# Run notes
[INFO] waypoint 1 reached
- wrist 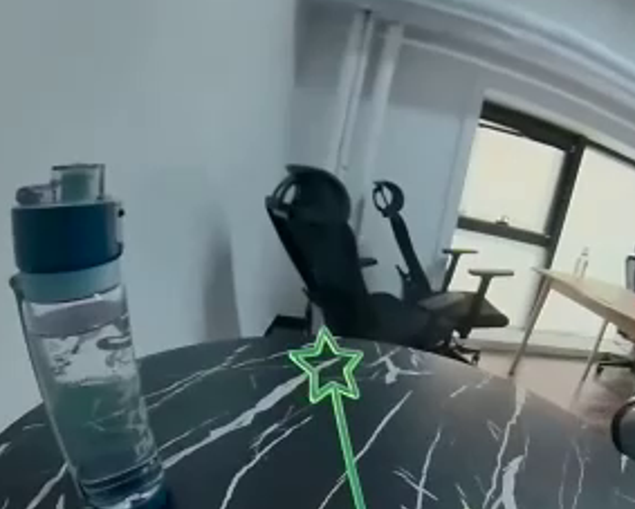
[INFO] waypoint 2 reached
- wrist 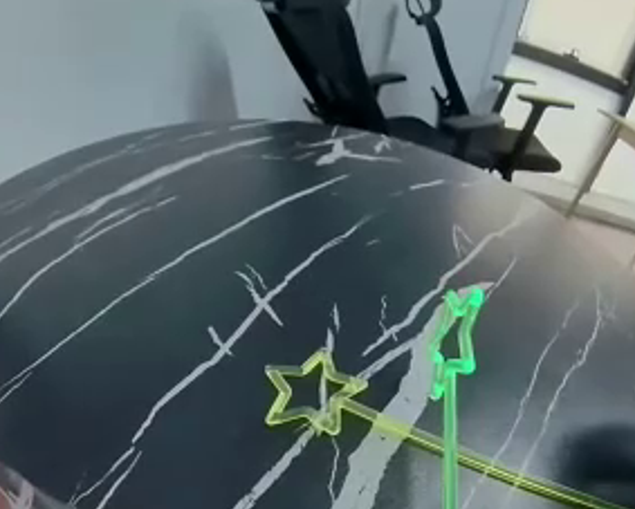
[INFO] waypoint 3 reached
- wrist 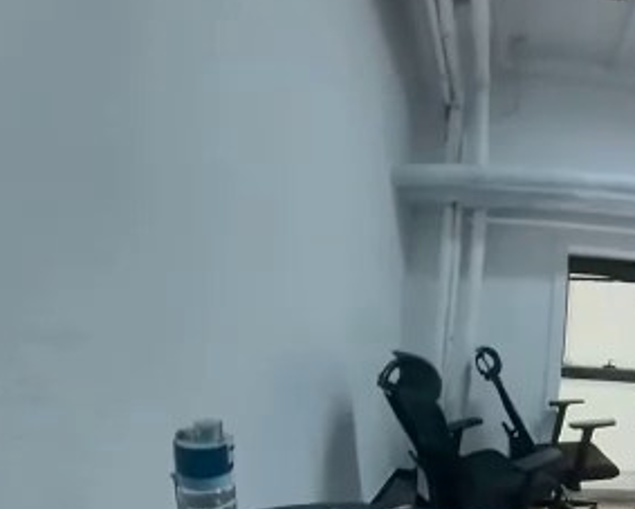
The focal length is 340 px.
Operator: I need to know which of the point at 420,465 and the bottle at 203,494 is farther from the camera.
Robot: the point at 420,465
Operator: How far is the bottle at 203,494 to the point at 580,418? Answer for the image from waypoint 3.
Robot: 8.3 feet
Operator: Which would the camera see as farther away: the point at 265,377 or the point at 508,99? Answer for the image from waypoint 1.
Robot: the point at 508,99
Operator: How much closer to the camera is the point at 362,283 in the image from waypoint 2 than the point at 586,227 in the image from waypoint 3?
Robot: 5.5 feet
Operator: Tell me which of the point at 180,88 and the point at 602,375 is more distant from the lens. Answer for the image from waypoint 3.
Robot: the point at 602,375
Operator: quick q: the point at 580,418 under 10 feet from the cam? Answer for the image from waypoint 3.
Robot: yes
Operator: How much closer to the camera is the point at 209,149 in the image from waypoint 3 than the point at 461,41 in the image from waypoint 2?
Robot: 2.7 feet
